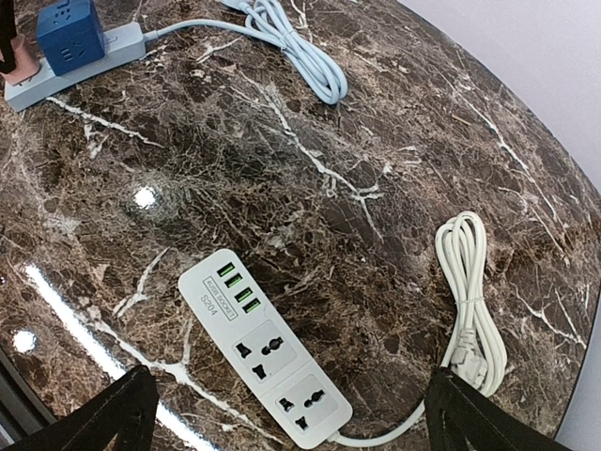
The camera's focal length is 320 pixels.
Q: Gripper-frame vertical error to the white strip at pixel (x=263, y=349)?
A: It's 0.080 m down.
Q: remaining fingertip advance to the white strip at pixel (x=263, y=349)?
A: 0.092 m.
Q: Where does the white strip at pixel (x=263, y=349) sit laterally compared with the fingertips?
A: Best guess: 0.020 m to the left.
